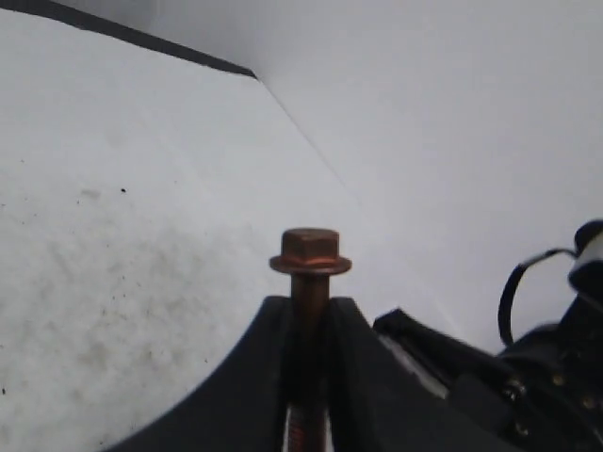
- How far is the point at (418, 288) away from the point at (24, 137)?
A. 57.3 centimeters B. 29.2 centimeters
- A
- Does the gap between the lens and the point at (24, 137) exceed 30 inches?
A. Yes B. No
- B
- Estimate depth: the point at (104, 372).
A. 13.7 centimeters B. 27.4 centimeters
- B
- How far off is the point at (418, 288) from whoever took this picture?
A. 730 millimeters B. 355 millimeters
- A
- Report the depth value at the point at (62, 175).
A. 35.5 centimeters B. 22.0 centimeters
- A
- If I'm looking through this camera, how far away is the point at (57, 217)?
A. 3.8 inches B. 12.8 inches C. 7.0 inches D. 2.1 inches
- B
